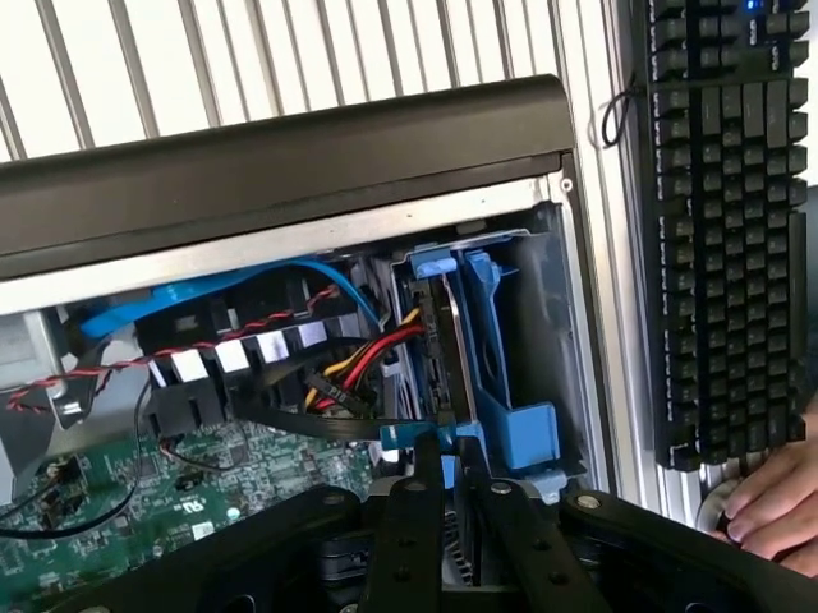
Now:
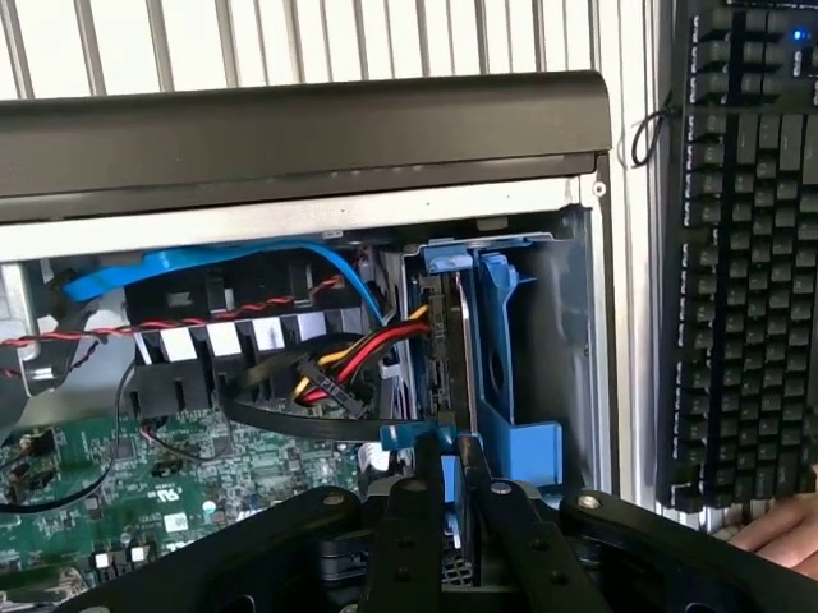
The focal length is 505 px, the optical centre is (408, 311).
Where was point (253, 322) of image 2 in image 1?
[257, 337]
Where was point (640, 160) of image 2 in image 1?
[611, 140]
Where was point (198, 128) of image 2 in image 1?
[191, 169]
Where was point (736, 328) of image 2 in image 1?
[717, 293]
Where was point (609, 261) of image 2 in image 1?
[582, 250]
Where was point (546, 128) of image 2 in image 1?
[512, 134]
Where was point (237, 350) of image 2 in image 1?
[245, 364]
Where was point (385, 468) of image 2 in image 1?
[395, 460]
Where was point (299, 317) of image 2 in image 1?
[300, 328]
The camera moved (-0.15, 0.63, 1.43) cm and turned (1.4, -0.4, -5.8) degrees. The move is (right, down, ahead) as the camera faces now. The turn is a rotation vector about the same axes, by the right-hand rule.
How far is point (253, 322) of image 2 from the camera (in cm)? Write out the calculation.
In image 1: (257, 337)
Lens distortion: small
Without the rotation = (257, 337) rotated by (-1.4, 0.4, 5.8) degrees = (258, 334)
Disparity in y = 334 - 322 = 12 px
Pixels from centre = 334 - 311 = 23 px
Depth = (focal length · move down - pixels from centre · move ahead) / disparity = (505 · 0.63 - 23 · 1.43) / 12 = (318.15 - 32.89) / 12 = 285.26 / 12 = 23.8 cm
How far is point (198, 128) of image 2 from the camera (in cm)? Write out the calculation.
In image 1: (191, 169)
Lens distortion: small
Without the rotation = (191, 169) rotated by (-1.4, 0.4, 5.8) degrees = (211, 162)
Disparity in y = 162 - 128 = 34 px
Pixels from centre = 162 - 311 = -149 px
Depth = (focal length · move down - pixels from centre · move ahead) / disparity = (505 · 0.63 - (-149) · 1.43) / 34 = (318.15 - (-213.07)) / 34 = 531.22 / 34 = 15.6 cm
